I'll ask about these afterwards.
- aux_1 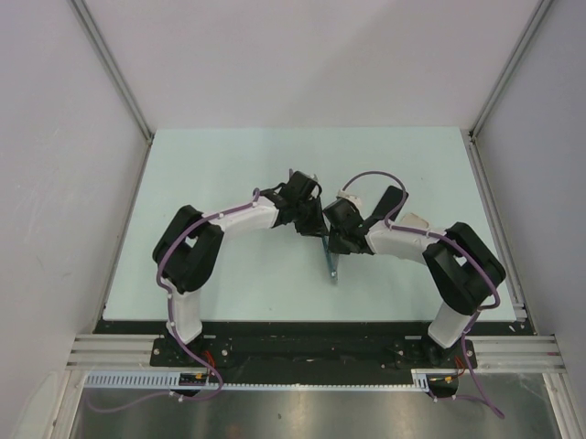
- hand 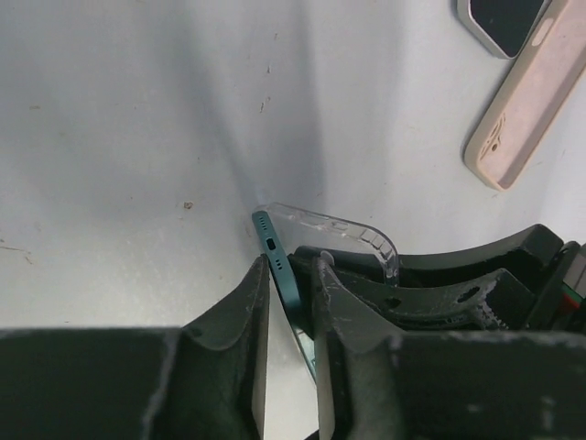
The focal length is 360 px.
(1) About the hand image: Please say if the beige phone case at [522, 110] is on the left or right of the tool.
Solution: Right.
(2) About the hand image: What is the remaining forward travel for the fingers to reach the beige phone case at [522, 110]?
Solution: Around 6 inches.
